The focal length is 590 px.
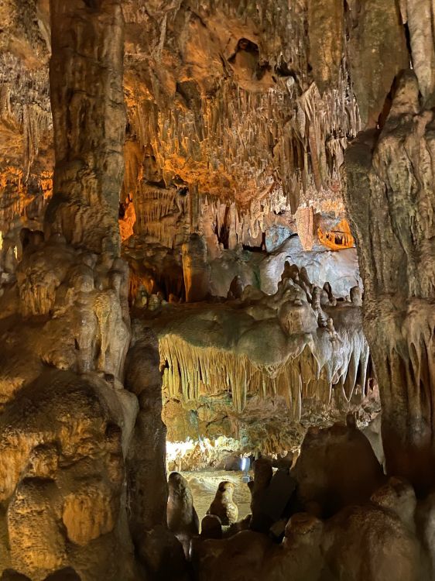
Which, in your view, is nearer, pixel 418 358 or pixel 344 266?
pixel 418 358

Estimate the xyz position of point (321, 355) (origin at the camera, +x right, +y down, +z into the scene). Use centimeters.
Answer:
(148, 92, 841)

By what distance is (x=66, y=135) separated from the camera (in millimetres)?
5277

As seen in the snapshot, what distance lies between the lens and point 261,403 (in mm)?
10391

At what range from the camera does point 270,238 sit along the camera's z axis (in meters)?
15.0

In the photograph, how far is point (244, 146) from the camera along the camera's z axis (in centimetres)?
985

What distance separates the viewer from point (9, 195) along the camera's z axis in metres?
11.4

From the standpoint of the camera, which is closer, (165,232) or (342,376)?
(342,376)

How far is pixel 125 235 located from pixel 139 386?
8.65 metres

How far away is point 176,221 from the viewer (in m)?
11.9

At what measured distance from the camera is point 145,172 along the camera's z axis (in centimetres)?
1185

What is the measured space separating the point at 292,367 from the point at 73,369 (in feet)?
16.3

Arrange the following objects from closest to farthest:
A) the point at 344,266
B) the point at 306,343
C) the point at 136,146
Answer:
the point at 306,343 < the point at 136,146 < the point at 344,266

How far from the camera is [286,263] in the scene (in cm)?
927

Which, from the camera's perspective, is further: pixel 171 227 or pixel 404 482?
pixel 171 227

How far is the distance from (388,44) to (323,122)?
3655mm

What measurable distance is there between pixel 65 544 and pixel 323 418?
24.3ft

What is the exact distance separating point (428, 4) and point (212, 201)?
25.3 ft

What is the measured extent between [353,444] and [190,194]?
7.86 metres

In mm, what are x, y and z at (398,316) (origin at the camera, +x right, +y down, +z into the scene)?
(1346, 193, 4398)

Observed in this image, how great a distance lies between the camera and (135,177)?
11.9 m

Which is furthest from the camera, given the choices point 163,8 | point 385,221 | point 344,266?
point 344,266

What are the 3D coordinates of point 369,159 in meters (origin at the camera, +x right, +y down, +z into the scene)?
(1.20, -1.03, 4.65)
